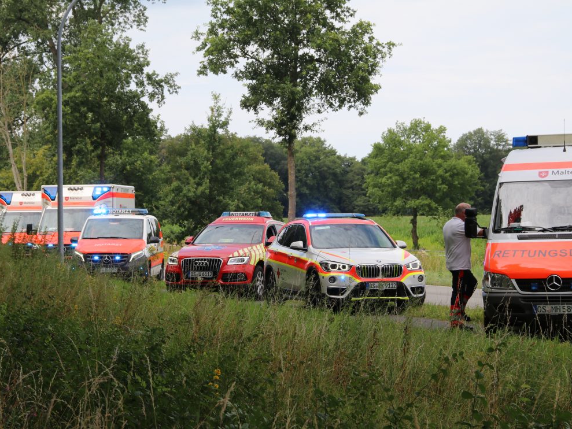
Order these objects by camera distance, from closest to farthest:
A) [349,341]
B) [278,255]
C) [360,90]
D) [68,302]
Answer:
[349,341] → [68,302] → [278,255] → [360,90]

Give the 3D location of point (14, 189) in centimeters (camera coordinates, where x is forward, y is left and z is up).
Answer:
(6129, 2143, 198)

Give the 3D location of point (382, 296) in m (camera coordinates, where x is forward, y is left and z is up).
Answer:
(12.94, -1.62, -1.39)

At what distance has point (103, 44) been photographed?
38185mm

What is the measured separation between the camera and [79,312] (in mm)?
8987

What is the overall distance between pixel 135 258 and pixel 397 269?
8.73 metres

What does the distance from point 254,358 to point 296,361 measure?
0.39 metres

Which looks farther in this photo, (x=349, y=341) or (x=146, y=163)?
(x=146, y=163)

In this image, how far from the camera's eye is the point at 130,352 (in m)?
5.82

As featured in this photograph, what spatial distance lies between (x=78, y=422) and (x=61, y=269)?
369 inches

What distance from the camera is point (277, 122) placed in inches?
1263

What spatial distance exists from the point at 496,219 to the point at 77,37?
41.4m

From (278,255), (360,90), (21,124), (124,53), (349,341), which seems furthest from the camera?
(21,124)

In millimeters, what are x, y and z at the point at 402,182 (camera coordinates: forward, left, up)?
(71457, -10867, 2985)

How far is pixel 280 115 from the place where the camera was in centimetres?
3190

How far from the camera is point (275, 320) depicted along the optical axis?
850 centimetres

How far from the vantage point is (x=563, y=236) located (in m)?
10.6

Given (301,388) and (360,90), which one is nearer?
(301,388)

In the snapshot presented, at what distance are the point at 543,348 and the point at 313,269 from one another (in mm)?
5558

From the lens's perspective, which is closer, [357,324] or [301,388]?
[301,388]

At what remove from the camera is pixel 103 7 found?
46576 millimetres

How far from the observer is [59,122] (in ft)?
73.2

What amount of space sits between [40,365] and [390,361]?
3.03 metres
